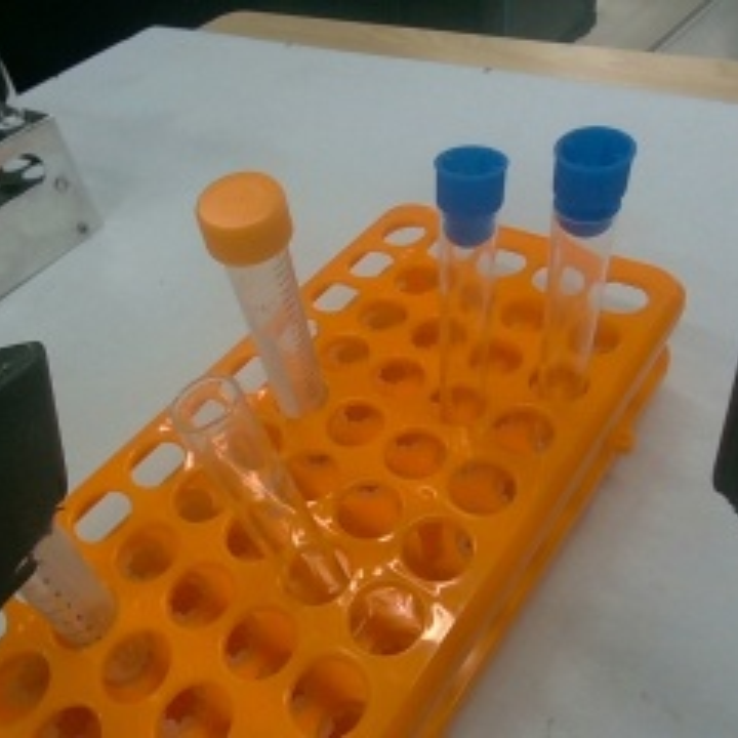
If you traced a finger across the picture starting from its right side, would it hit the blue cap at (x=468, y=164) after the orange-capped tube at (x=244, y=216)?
no
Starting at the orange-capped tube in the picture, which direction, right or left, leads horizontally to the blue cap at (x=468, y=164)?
right
